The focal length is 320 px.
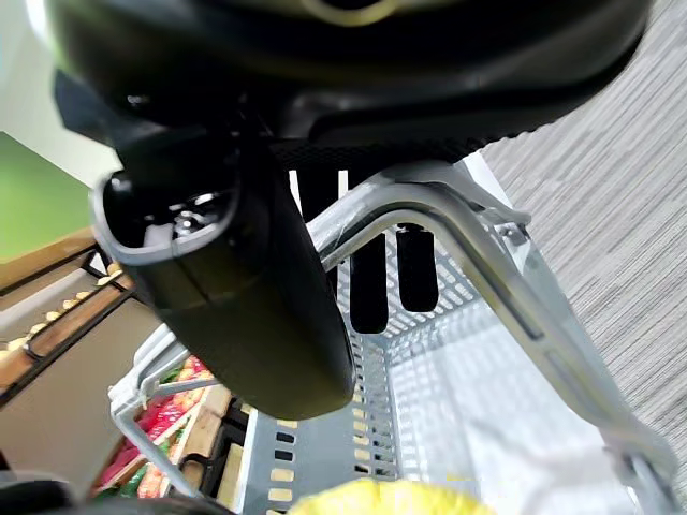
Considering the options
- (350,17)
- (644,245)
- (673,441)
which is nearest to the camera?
(350,17)

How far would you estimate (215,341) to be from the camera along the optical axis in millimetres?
62

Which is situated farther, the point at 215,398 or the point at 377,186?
the point at 215,398

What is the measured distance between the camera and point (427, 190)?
0.072 meters

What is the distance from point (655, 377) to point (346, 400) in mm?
832

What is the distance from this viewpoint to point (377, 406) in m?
0.347

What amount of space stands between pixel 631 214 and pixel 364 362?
2.967ft

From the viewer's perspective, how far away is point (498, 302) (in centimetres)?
7.6

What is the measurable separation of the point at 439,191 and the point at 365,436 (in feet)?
1.005

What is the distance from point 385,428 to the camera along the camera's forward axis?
0.336 meters

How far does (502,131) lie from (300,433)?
11.75 inches

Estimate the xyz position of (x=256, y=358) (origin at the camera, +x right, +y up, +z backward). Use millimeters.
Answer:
(-18, -19, -68)

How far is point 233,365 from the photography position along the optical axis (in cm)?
6.8

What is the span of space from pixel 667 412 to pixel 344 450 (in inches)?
25.98

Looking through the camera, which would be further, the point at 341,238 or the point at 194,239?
the point at 341,238

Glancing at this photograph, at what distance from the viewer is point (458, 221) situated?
7.2 cm

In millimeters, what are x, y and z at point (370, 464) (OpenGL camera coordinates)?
(26, -185, -305)

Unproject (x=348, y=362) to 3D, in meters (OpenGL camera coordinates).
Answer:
(0.001, -0.024, -0.082)

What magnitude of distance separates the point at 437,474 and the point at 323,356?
31.5cm

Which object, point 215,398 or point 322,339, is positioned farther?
point 215,398

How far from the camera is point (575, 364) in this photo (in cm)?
8.2

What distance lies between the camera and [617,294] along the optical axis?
778 mm

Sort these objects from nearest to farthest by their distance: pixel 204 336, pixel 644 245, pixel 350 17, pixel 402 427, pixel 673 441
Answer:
pixel 350 17, pixel 204 336, pixel 402 427, pixel 673 441, pixel 644 245
